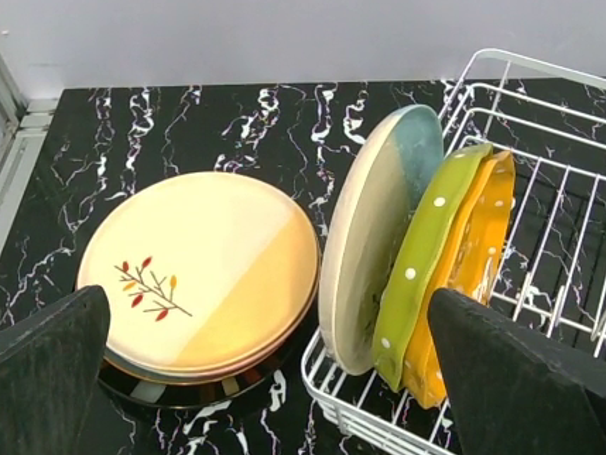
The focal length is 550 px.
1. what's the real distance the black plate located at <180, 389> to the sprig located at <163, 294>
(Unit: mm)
79 mm.
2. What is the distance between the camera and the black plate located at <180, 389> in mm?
437 mm.
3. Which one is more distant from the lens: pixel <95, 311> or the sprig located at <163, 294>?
The sprig located at <163, 294>.
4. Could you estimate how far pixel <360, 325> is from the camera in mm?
402 mm.
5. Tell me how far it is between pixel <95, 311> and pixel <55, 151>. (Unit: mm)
575 mm.
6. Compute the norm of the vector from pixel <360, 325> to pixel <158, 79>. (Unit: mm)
462 mm.
